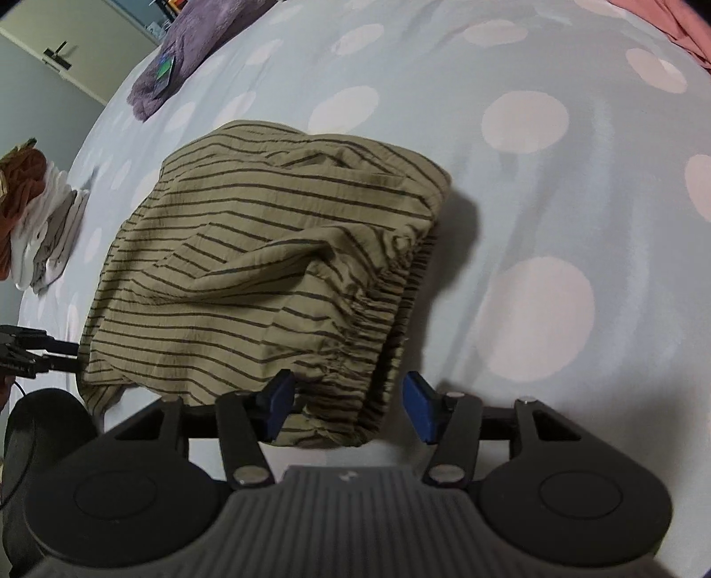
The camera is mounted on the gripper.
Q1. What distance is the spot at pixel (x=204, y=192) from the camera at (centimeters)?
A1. I'd say 24.4 centimeters.

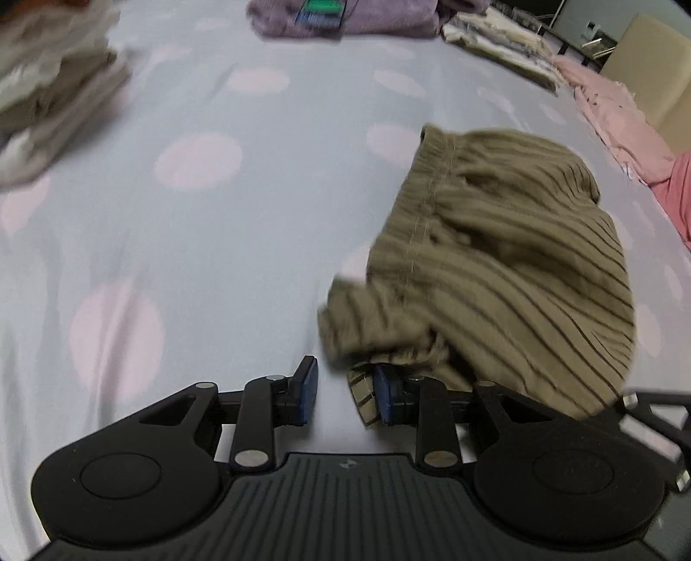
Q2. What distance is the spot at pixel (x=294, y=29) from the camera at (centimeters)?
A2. I'd say 37.1 centimeters.

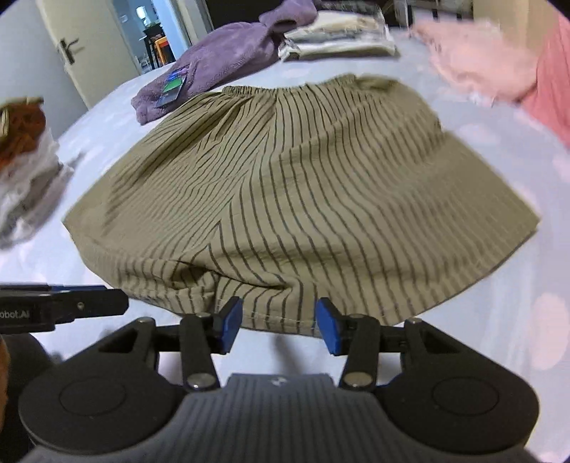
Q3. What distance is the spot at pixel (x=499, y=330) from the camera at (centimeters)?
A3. I'd say 15.8 centimeters.

